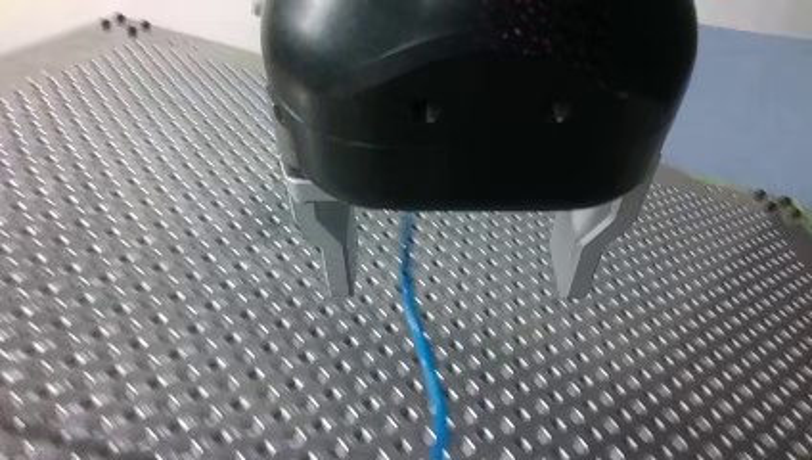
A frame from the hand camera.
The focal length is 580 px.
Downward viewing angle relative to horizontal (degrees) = 31
